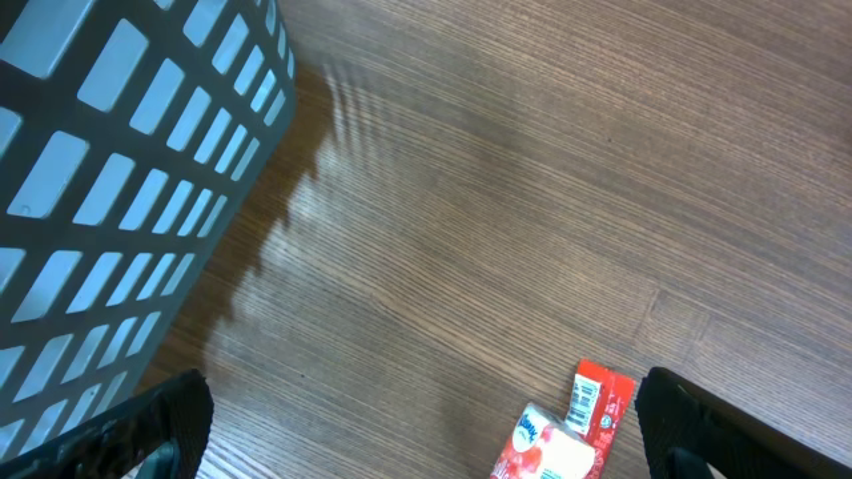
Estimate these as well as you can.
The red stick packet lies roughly 21.6 centimeters from the fingertips.
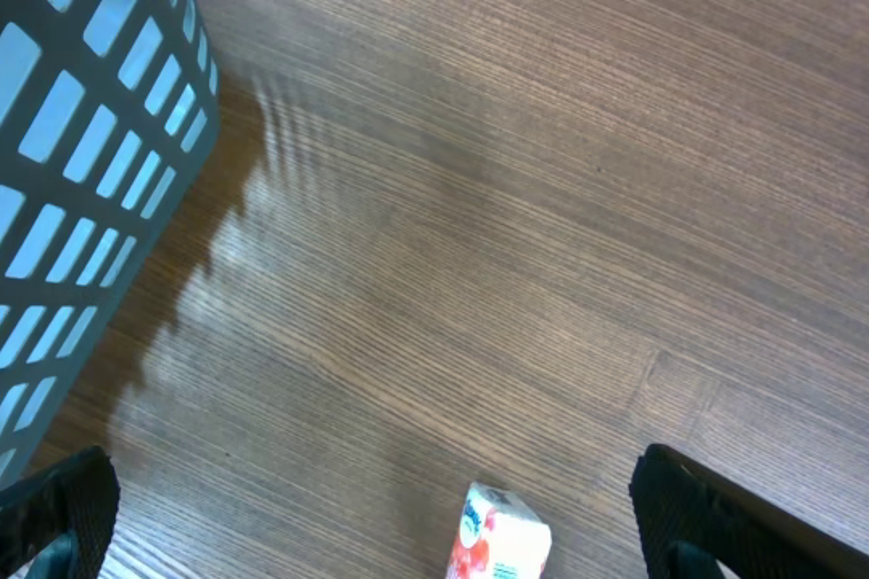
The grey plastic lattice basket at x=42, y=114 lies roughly 13.2 centimeters from the fingertips.
